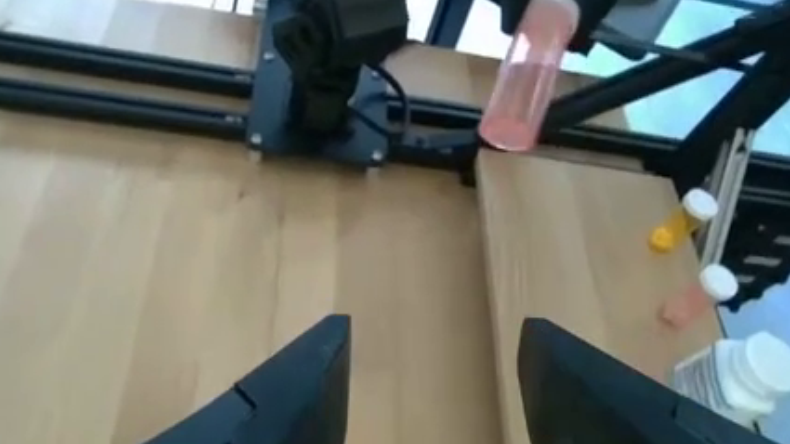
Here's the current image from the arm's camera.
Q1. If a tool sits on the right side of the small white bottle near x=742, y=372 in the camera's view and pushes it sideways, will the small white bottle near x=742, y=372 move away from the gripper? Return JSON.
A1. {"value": "no"}

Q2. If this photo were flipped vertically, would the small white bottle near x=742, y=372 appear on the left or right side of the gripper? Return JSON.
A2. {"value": "right"}

